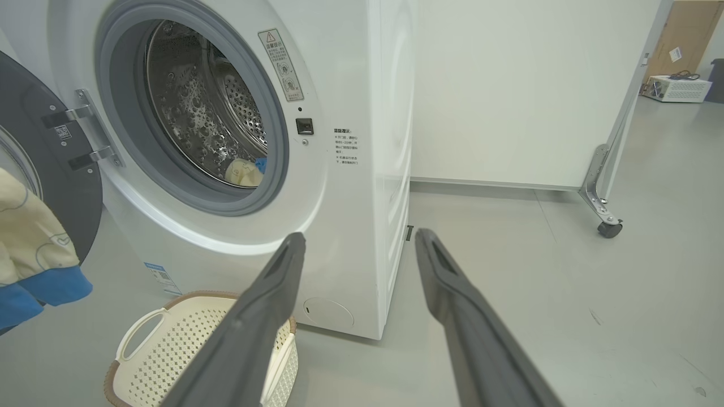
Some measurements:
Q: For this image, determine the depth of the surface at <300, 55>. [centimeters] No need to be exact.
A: 32 centimeters
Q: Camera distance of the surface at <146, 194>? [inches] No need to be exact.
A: 21 inches
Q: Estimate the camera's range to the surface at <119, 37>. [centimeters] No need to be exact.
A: 37 centimeters
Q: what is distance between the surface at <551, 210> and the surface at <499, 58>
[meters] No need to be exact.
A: 0.55 meters
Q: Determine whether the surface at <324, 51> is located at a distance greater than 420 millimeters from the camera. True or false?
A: false
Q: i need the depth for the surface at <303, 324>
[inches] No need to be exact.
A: 26 inches
